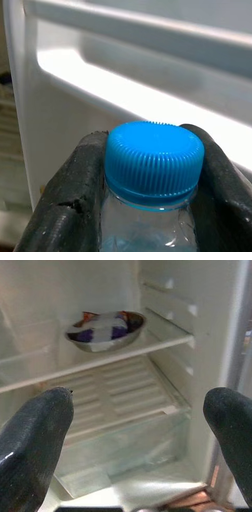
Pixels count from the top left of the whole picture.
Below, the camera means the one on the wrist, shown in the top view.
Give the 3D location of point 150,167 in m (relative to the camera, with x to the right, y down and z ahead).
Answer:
(0.007, 0.012, 0.059)

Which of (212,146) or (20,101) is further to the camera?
(20,101)

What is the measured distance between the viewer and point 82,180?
0.060 metres

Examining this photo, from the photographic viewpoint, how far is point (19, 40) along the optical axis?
0.166 m

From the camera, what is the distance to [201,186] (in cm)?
6.7

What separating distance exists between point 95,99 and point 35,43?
7.6 cm

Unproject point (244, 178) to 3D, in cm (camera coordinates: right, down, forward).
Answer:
(3.6, 1.6, 6.3)

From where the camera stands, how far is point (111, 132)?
0.077 metres

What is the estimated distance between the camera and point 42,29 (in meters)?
0.164

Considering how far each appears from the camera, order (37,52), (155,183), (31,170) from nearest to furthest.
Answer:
1. (155,183)
2. (37,52)
3. (31,170)

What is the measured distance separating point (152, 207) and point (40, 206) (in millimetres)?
32

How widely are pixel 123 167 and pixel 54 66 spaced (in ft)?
0.447

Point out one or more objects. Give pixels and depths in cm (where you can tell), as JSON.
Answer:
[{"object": "clear bottle", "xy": [147, 226]}, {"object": "ribbed blue cap", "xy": [154, 158], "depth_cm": 5.9}]

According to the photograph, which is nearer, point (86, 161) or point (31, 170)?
point (86, 161)

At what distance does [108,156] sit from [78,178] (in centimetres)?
1.2

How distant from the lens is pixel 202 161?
0.066m

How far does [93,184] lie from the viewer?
60 mm

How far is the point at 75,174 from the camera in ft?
0.202
